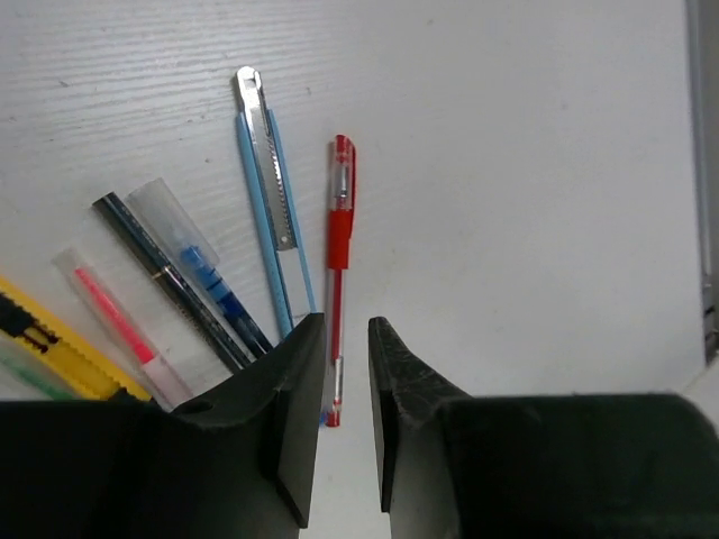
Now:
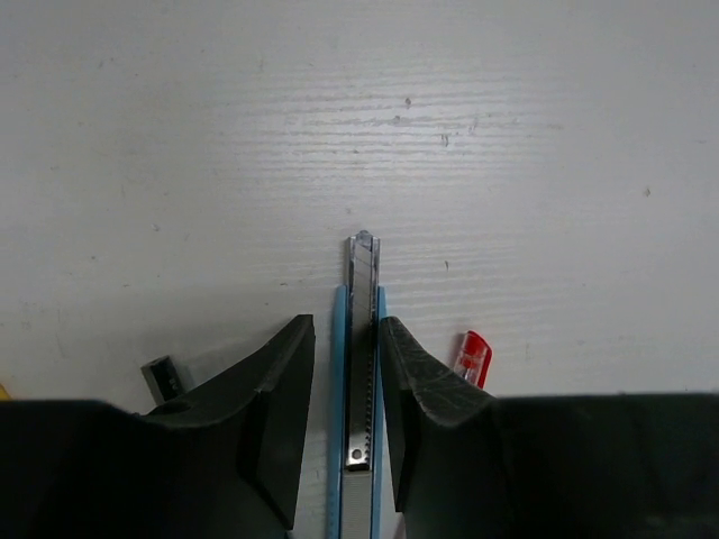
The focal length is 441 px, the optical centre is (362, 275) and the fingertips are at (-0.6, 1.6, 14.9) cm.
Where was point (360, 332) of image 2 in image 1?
[262, 146]
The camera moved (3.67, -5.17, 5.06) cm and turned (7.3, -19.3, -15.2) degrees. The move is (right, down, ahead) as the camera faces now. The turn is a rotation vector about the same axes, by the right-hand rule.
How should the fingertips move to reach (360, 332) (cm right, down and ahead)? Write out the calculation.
Match in image 1: (262, 146)
Lens distortion: small
Without the rotation = (262, 146) rotated by (-7.3, 19.3, 15.2) degrees = (440, 204)
Parallax in y = 204 - 332 = -128 px
Pixels from centre = 204 - 275 = -71 px
Depth = (focal length * move down - pixels from centre * move ahead) / parallax = (441 * (-5.17) - (-71) * 5.06) / (-128) = (-2279.97 - (-359.26)) / (-128) = -1920.71 / (-128) = 15.0 cm
Right of the camera = (x - centre x) * depth / focal length = (360 - 362) * 15.0 / 441 = -0.1 cm
Down from the camera = (y - centre y) * depth / focal length = (332 - 275) * 15.0 / 441 = 1.9 cm
From the fingertips = (right, down, depth) - fingertips = (-0.1, 1.9, 15.0) - (-0.6, 1.6, 14.9) = (0.5, 0.3, 0.1) cm
Between the fingers? yes
